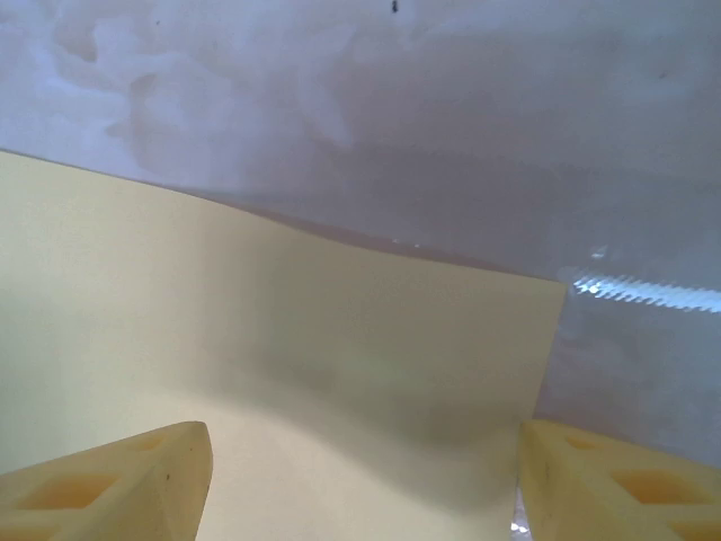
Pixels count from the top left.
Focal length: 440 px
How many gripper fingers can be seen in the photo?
Two gripper fingers can be seen.
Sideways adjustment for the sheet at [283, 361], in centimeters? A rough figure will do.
2 cm to the left
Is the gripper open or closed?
It is open.
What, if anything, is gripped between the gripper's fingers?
Nothing is gripped between the fingers.
